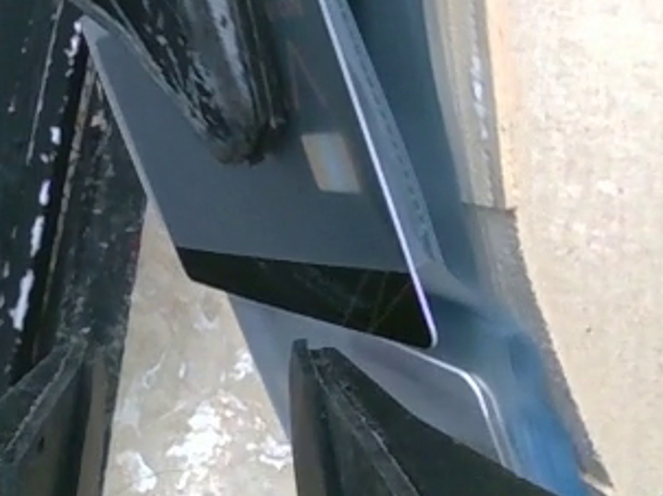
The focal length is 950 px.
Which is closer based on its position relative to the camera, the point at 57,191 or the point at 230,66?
the point at 230,66

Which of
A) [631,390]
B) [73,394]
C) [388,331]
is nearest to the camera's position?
[73,394]

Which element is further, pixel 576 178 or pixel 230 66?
pixel 576 178

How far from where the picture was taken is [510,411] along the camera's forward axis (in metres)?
0.132

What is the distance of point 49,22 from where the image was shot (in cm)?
32.4

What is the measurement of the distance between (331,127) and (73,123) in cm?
21.2

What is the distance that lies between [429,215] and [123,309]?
19.1 cm

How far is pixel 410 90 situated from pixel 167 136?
0.055 m

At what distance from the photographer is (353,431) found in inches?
4.08

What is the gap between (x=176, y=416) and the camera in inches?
11.27

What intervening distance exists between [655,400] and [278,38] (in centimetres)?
17.7

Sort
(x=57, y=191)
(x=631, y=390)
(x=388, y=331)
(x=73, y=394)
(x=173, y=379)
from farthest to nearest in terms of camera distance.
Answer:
(x=57, y=191) > (x=173, y=379) > (x=631, y=390) > (x=388, y=331) > (x=73, y=394)

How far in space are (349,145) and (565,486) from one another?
0.179ft

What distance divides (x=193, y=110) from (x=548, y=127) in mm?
170

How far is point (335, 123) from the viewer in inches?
4.94

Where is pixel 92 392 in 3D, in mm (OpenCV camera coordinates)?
(-34, 20, 134)

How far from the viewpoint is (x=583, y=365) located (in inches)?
10.54

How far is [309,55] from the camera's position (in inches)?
4.84

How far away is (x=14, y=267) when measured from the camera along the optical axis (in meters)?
0.305

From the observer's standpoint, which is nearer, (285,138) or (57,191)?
(285,138)

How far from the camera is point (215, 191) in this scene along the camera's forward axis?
15.9 centimetres

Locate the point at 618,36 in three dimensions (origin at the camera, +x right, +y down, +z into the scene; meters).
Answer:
(0.083, -0.062, 0.286)

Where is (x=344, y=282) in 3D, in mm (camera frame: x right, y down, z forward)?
(1, 5, 141)
